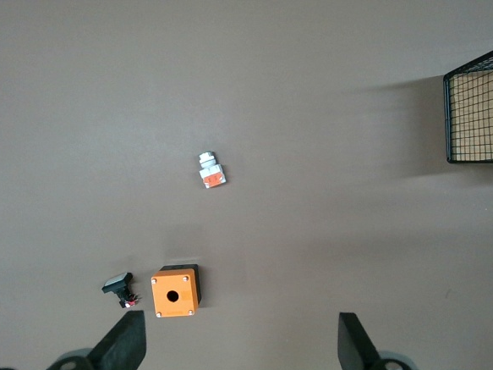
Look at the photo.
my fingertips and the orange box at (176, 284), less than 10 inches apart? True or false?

False

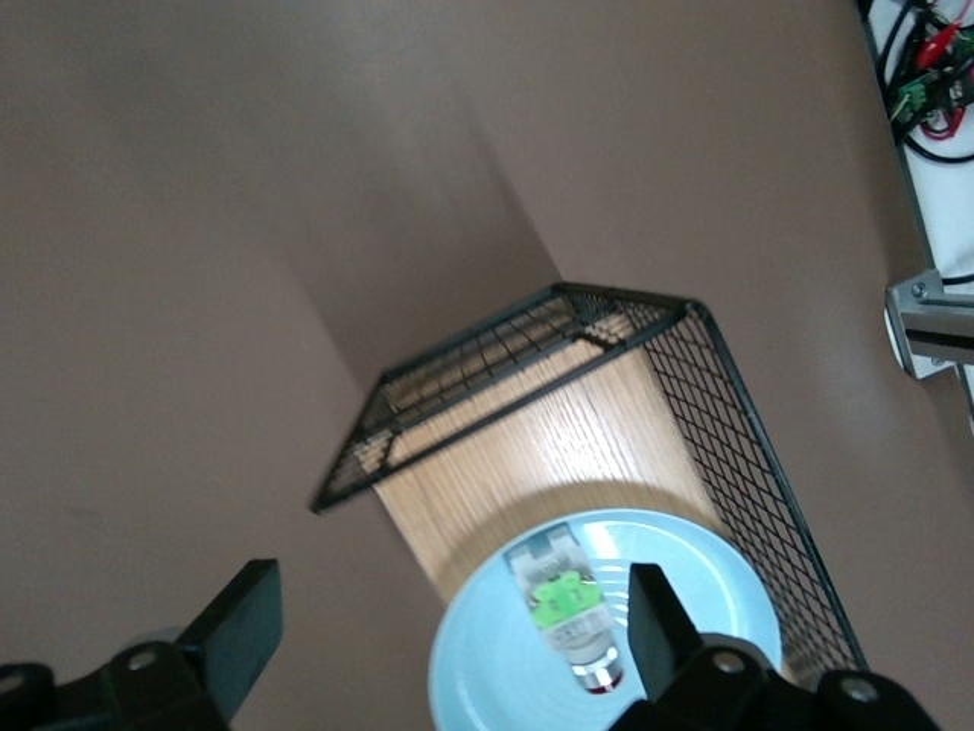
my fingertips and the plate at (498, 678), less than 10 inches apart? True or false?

True

